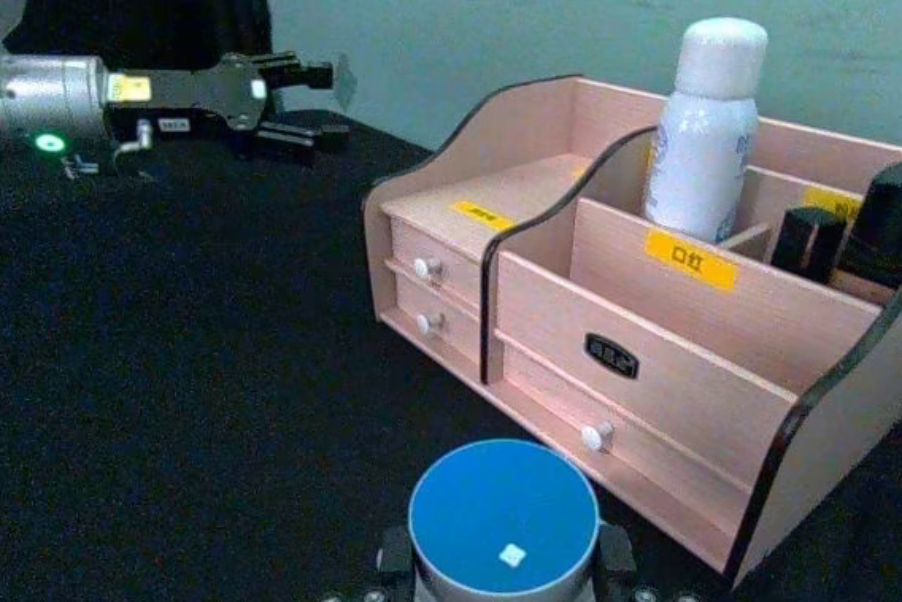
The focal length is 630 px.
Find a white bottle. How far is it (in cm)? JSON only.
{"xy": [710, 115], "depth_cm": 27.7}
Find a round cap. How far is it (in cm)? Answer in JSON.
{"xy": [721, 48], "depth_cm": 26.4}
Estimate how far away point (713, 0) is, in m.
0.45
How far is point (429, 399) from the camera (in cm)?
36.8
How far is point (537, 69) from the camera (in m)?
0.60
